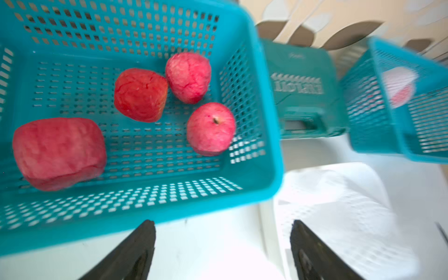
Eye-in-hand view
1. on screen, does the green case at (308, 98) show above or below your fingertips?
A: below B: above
B
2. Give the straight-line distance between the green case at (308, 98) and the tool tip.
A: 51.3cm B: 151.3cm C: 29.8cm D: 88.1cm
C
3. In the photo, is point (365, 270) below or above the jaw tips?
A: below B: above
A
